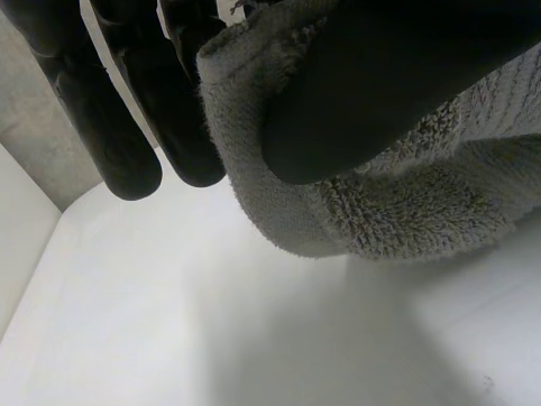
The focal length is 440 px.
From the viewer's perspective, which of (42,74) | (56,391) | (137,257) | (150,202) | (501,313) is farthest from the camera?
(42,74)

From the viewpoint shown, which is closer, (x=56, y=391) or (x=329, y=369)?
(x=329, y=369)

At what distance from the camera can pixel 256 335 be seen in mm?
223

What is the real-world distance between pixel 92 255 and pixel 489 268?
0.37m

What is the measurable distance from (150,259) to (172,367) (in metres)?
0.13

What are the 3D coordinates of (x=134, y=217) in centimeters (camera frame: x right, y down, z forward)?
(-14.4, 1.5, 45.9)

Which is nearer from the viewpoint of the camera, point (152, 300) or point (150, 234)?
point (152, 300)

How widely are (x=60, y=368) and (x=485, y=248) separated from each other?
0.902 ft

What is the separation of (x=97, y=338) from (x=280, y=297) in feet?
0.49

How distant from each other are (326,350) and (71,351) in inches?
8.08

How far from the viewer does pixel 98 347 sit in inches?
11.53

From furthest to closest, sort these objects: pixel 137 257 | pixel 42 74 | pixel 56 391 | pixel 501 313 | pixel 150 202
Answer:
pixel 42 74
pixel 150 202
pixel 137 257
pixel 56 391
pixel 501 313

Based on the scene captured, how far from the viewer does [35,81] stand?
591 millimetres

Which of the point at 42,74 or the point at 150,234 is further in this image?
the point at 42,74

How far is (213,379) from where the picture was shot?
21.5 cm

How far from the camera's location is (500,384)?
0.15m

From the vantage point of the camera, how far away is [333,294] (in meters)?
0.22

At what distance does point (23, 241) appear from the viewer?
20.18 inches

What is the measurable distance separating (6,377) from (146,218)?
179mm

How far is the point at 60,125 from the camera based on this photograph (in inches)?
24.40

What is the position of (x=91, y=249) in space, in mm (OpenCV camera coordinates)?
(-185, 48, 449)

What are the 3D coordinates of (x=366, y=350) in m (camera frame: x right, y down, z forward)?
(0.039, 0.060, 0.183)

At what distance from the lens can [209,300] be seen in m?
0.27
